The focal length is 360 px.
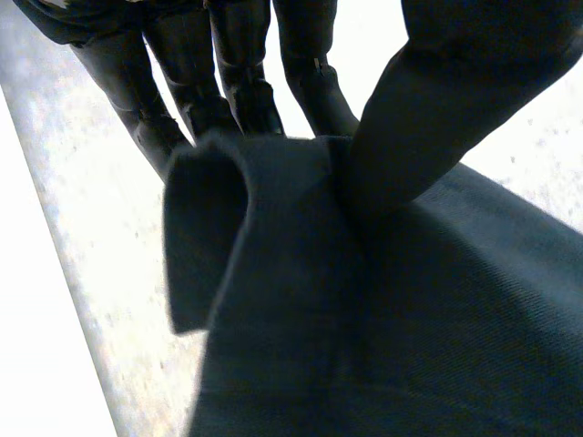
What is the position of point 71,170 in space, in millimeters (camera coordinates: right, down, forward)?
(-479, -110, 769)

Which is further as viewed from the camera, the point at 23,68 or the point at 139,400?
the point at 23,68

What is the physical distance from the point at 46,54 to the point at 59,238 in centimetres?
47.0

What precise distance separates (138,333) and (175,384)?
0.389 ft

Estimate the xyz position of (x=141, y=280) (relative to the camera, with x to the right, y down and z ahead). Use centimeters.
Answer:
(-29.6, 11.7, 70.0)

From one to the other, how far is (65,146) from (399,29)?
2.706 ft

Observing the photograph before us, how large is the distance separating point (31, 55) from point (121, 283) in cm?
61.3

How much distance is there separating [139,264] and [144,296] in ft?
0.212

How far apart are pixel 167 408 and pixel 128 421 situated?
70 mm

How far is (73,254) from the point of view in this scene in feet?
2.353

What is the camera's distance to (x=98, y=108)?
809mm

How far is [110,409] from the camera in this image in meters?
0.634

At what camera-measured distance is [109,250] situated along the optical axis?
718mm

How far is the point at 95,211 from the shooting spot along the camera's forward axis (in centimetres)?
74.3

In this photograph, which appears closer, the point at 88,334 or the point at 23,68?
the point at 88,334

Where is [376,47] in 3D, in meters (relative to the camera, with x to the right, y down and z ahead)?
(0.203, -0.418, 0.854)

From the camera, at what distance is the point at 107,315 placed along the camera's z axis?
682mm

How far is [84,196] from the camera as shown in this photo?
29.64 inches

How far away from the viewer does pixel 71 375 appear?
0.623 metres

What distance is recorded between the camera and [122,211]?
0.742 m

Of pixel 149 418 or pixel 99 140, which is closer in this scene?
pixel 149 418
